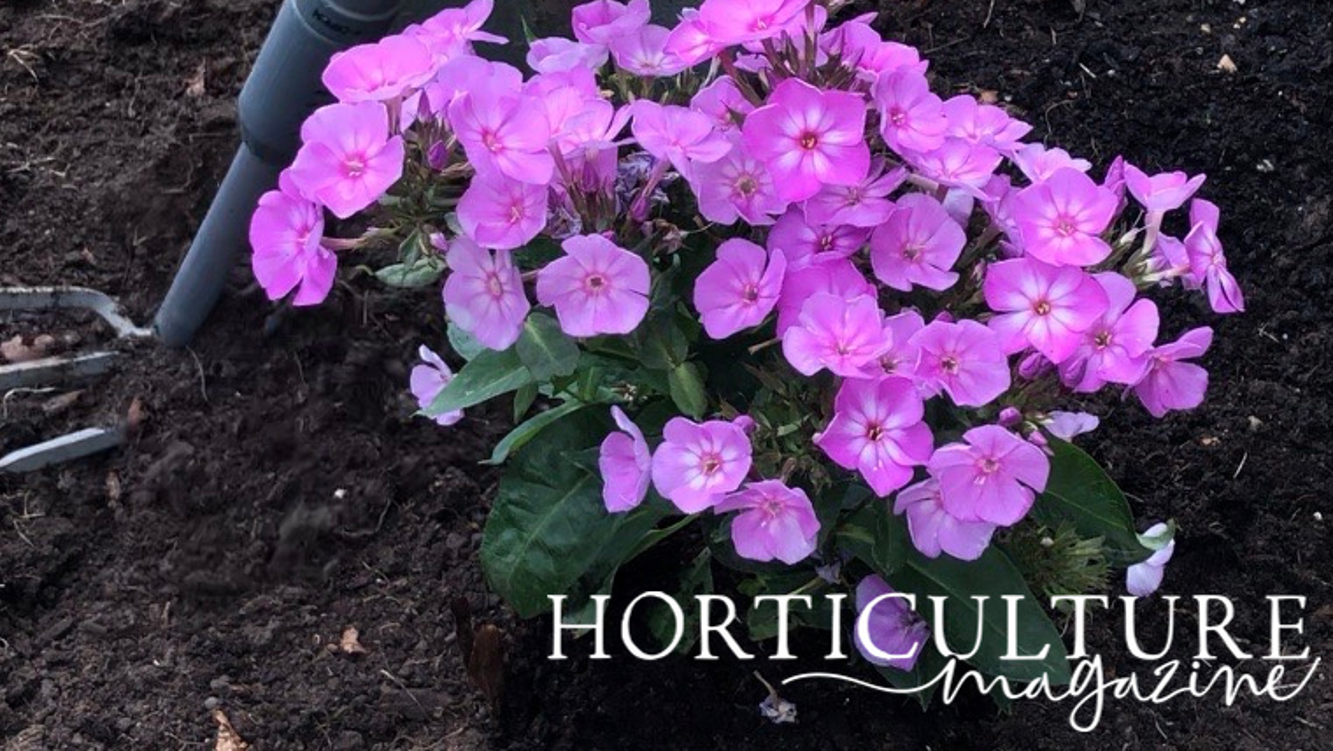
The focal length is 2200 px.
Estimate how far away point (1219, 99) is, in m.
1.050
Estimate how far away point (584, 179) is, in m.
0.716
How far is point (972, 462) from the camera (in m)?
0.698
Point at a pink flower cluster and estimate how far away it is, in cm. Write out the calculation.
Location: (756, 221)
Edge pixels: (342, 53), (1191, 404)
Span in the image = √((1191 - 342)² + (404 - 53)²) = 919 px
Actual span ≈ 30.0 cm
Distance from the camera = focal length · actual span / span in the image = 2200 · 30.0 / 919 = 71.8 cm
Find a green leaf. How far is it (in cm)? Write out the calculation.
Location: (965, 602)
Edge pixels: (853, 520), (1069, 672)
Span in the image = √((1069 - 853)² + (672 - 520)²) = 264 px
Actual span ≈ 9.3 cm
Distance from the camera = focal length · actual span / span in the image = 2200 · 9.3 / 264 = 77.5 cm
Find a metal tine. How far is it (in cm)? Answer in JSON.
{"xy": [28, 304], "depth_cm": 104.5}
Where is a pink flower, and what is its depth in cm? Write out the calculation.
Location: (290, 244)
Edge pixels: (279, 176), (304, 304)
Span in the image = √((304 - 279)² + (304 - 176)²) = 130 px
Actual span ≈ 4.3 cm
Distance from the camera = focal length · actual span / span in the image = 2200 · 4.3 / 130 = 72.8 cm
